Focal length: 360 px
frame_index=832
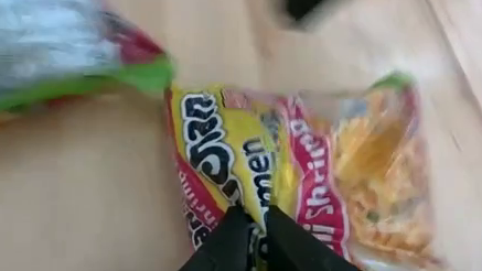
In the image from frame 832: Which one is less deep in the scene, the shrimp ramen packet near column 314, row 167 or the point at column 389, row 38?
The shrimp ramen packet near column 314, row 167.
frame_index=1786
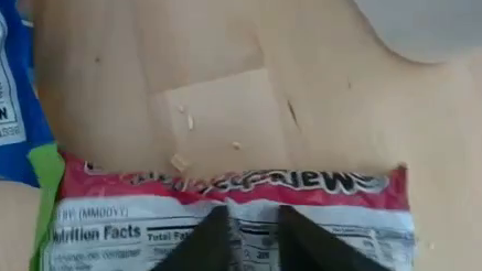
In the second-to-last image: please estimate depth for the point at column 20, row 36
~12.3 cm.
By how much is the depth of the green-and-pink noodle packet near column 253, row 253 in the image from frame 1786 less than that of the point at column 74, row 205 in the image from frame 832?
2.4 cm.
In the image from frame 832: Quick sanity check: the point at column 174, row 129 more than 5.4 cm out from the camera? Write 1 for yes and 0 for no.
1
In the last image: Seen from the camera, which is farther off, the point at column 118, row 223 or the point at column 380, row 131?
The point at column 380, row 131.
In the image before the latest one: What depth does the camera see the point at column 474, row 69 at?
~23.8 cm.
